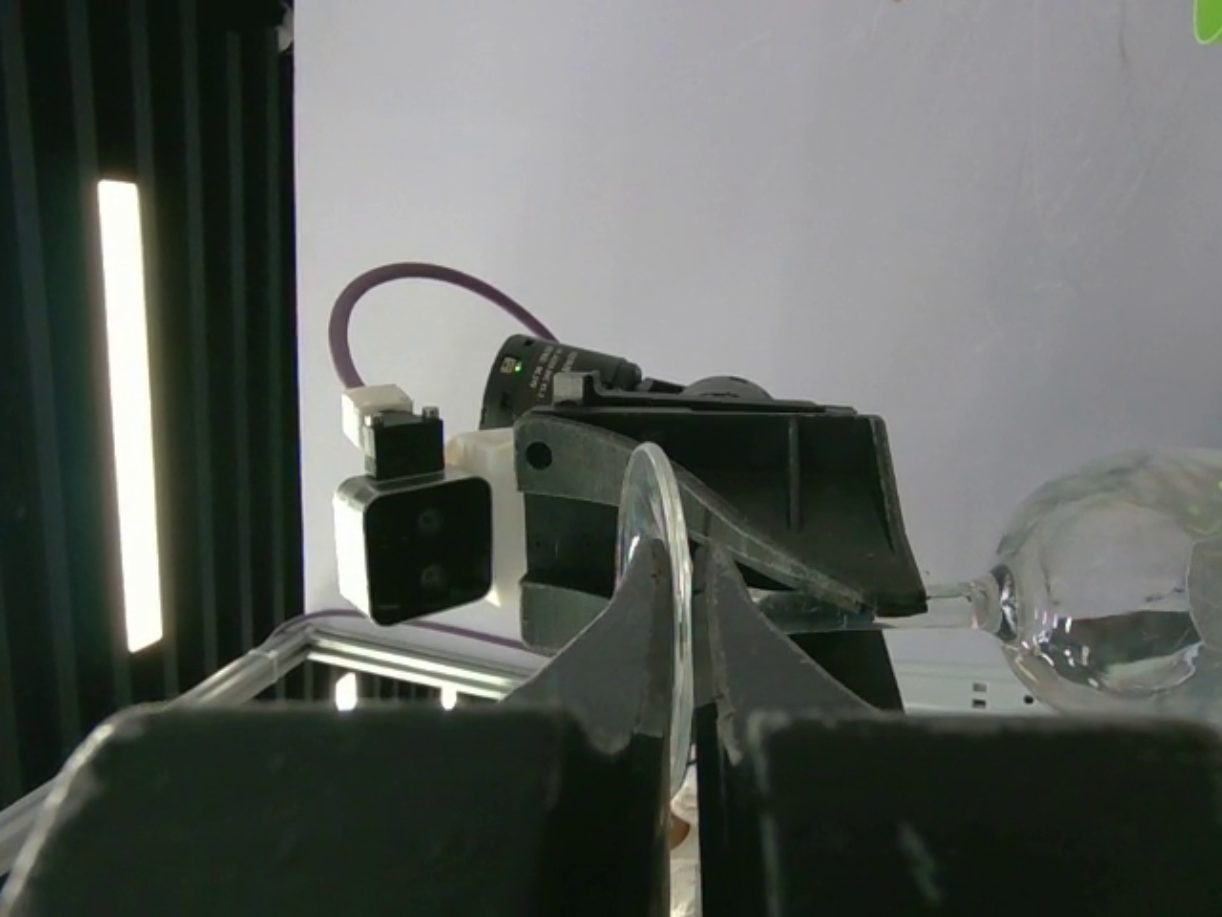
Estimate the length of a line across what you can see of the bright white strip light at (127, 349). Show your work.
Actual size ~ 116.1 cm
Edge pixels: (117, 181), (145, 646)
Size in pixels = sqrt((145 - 117)**2 + (646 - 181)**2) = 466 px
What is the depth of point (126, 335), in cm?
195.9
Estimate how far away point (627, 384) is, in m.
0.326
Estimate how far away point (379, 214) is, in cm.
85.0
